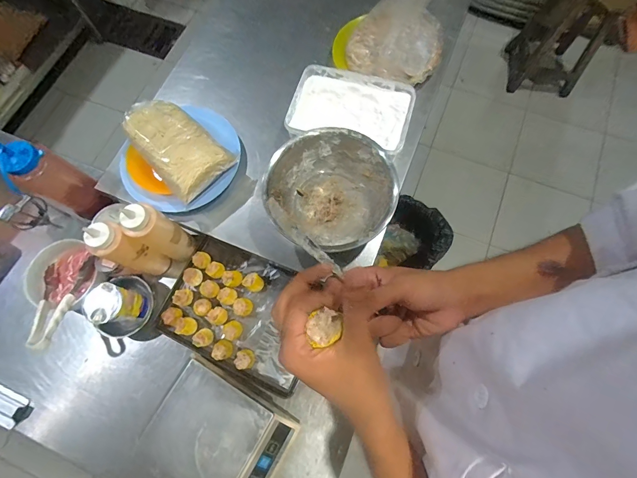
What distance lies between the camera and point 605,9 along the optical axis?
5.391ft

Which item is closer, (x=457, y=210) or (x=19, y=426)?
(x=19, y=426)

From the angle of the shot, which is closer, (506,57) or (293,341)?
(293,341)

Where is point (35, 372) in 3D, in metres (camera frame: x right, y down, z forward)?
(-0.564, 0.266, 0.660)

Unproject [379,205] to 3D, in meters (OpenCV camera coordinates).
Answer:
(0.115, -0.062, 0.615)

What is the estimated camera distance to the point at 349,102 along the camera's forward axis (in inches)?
26.88

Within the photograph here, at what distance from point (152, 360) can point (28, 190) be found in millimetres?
408

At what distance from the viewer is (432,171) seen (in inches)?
79.27

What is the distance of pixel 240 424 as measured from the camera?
56.1 cm

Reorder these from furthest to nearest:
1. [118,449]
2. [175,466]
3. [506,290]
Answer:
1. [118,449]
2. [175,466]
3. [506,290]

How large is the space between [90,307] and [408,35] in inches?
32.02

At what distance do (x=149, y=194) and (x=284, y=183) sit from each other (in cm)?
26.3

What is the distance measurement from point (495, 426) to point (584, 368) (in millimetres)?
85

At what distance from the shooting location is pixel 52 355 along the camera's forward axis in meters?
0.665

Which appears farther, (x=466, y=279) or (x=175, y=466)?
(x=175, y=466)

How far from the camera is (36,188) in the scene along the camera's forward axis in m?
0.643

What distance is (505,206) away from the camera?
5.881 ft

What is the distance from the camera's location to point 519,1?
1829 mm

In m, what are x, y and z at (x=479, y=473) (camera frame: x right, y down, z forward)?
(0.114, 0.165, 0.232)

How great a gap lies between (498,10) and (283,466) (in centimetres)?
247.2

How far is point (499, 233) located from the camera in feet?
6.117

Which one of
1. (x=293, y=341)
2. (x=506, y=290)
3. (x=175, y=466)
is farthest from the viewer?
(x=175, y=466)

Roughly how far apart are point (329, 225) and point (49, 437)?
0.673m
